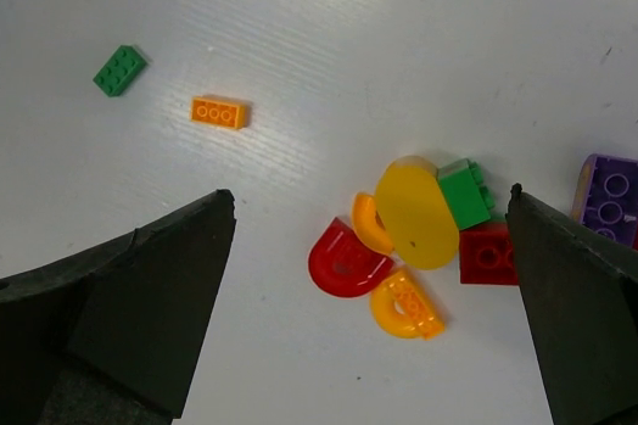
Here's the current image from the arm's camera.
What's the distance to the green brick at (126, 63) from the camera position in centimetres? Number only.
30.1
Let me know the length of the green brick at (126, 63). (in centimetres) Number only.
3.3
